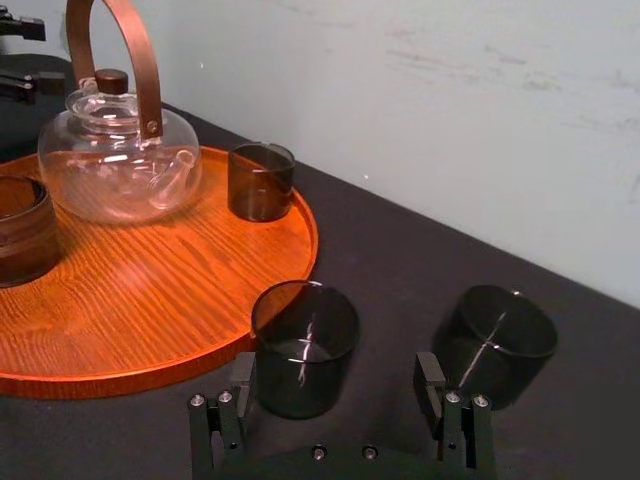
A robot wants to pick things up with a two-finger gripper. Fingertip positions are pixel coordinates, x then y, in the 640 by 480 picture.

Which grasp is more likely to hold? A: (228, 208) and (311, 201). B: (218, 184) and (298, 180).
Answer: B

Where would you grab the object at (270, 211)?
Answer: [[217, 178], [301, 186]]

